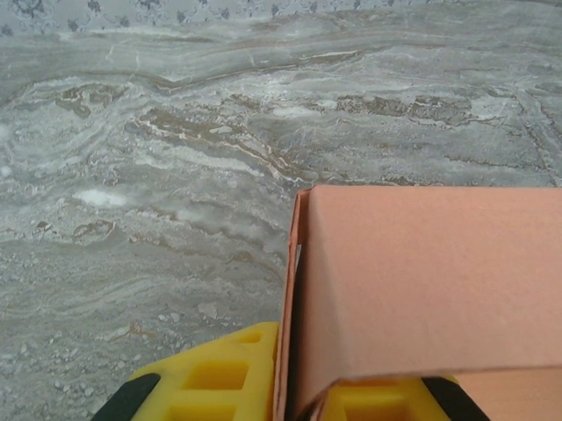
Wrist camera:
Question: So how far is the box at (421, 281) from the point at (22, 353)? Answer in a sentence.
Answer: The distance from the box at (421, 281) to the point at (22, 353) is 18 cm.

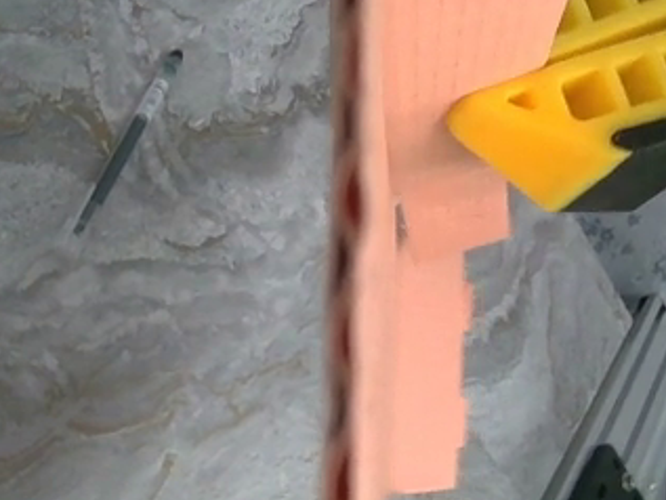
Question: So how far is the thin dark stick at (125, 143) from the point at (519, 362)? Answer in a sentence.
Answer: The distance from the thin dark stick at (125, 143) to the point at (519, 362) is 33 cm.

